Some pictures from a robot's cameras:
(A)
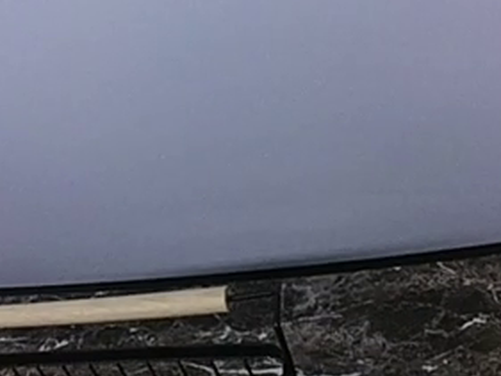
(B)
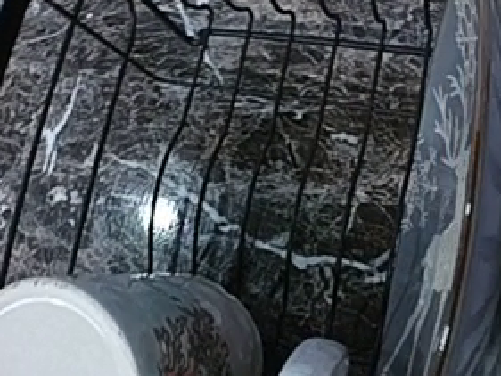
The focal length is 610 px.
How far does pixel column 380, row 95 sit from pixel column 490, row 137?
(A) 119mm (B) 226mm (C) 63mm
B
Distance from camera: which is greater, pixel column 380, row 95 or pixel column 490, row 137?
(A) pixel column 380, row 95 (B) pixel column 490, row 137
A
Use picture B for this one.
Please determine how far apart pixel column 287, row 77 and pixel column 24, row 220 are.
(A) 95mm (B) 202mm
B
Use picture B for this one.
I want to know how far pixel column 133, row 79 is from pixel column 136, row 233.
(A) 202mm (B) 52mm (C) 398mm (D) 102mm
D
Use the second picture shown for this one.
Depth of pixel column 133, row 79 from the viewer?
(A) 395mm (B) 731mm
A
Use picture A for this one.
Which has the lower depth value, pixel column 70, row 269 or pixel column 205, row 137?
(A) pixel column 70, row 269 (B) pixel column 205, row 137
B
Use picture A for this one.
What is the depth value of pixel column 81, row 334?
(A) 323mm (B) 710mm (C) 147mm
B
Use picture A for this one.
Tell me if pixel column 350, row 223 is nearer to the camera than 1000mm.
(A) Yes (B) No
A
